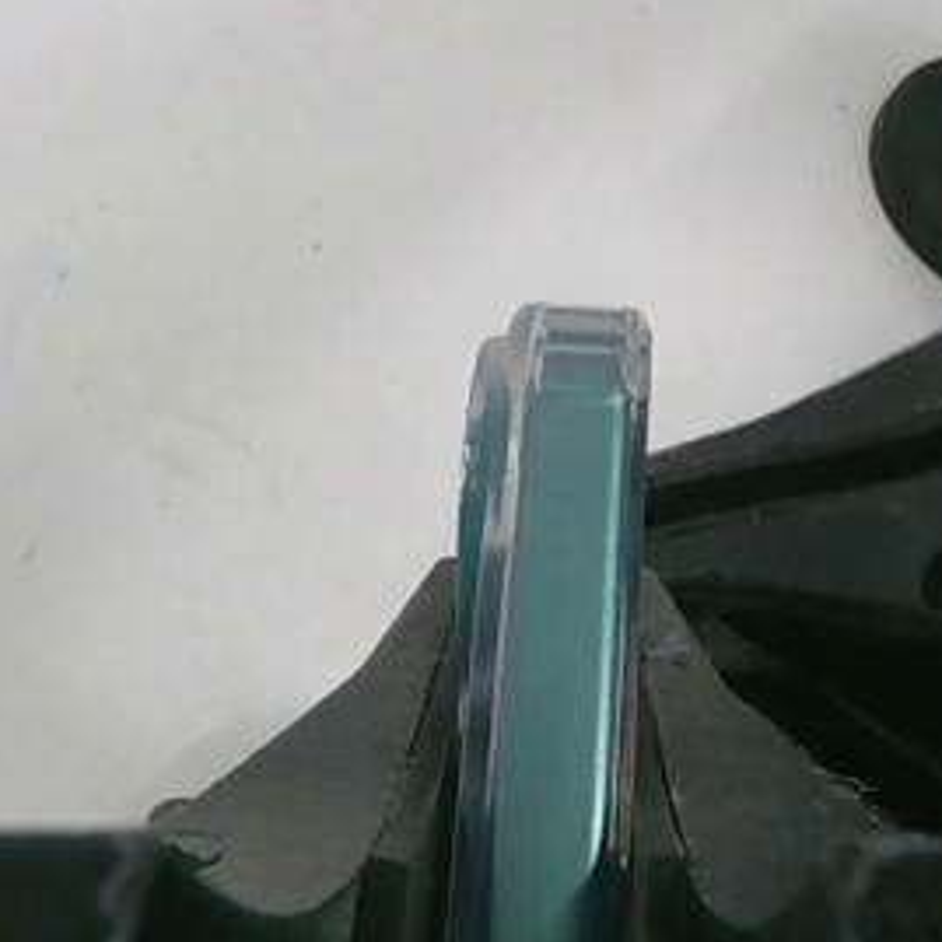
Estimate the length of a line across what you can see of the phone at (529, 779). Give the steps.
Actual size ~ 1.2 cm
Endpoints: (458, 778), (633, 781)
Size in the image = sqrt((633 - 458)**2 + (781 - 778)**2) = 175 px
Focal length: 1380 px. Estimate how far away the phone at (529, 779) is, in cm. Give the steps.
Depth = focal length * actual size / size in the image = 1380 * 1.2 / 175 = 9.5 cm
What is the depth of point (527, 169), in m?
0.445
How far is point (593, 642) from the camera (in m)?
0.093
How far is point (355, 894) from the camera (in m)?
0.066
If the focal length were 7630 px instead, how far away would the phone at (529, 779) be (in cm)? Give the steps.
Depth = focal length * actual size / size in the image = 7630 * 1.2 / 175 = 52.3 cm
